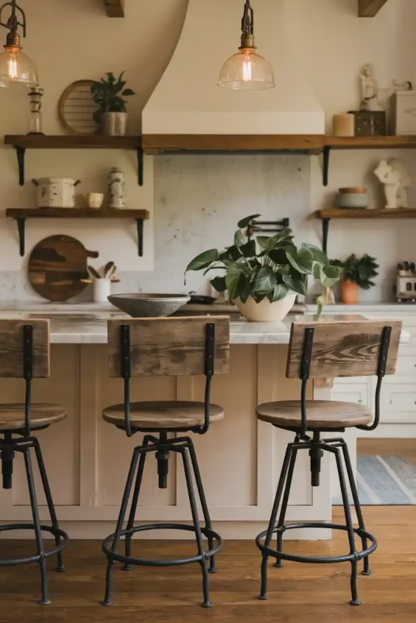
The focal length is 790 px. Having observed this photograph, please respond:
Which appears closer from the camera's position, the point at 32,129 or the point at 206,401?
the point at 206,401

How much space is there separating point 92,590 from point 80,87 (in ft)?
12.2

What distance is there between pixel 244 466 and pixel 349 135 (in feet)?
9.54

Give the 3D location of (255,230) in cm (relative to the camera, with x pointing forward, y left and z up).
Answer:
(541, -33, 56)

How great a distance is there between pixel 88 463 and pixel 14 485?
31 cm

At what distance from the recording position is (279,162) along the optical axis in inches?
214

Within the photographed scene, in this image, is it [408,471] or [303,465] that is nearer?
[303,465]

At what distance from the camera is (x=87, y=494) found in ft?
10.1

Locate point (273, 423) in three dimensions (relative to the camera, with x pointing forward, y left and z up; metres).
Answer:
(2.60, -0.22, -0.37)

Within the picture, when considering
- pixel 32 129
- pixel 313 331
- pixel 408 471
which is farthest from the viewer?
pixel 32 129

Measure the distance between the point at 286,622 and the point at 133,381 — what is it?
1.09 metres

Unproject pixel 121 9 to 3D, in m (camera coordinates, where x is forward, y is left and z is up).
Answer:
(5.22, 0.57, 2.01)

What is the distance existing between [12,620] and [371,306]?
3277 mm

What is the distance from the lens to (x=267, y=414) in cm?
260

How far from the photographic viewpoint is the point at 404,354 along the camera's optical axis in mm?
4977

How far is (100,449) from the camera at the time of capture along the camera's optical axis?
3.09m

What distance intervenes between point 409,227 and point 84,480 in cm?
331

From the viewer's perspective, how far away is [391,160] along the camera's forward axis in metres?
5.44

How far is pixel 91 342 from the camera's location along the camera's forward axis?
8.75 ft

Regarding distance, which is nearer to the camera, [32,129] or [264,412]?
[264,412]

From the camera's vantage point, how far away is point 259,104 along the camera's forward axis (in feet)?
16.2

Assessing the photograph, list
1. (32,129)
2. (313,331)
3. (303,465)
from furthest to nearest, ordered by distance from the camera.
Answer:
(32,129) > (303,465) > (313,331)

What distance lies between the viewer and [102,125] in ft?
17.1
